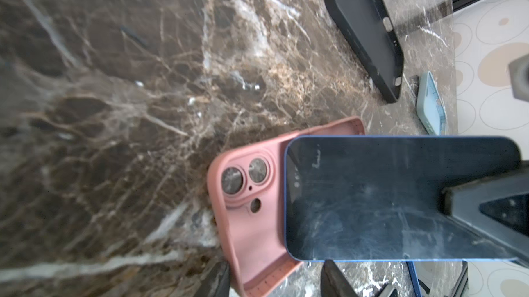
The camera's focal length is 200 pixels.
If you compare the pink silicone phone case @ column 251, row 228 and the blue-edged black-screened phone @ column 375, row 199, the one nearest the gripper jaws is the pink silicone phone case.
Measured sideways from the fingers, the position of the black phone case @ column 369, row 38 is 10.3 centimeters to the right.
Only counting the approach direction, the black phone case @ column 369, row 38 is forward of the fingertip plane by 17.4 centimeters.
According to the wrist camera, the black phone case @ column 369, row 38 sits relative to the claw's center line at 10.3 centimeters up.
